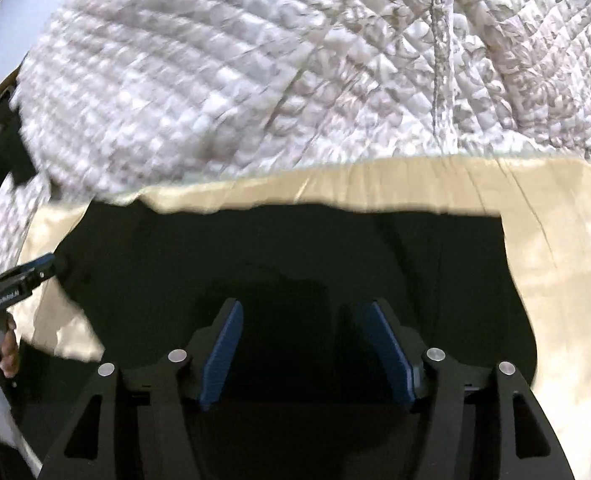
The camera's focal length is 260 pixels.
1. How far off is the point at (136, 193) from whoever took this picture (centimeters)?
33.9 cm
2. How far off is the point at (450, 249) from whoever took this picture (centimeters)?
15.5 cm
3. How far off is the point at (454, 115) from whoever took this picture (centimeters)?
25.3 cm
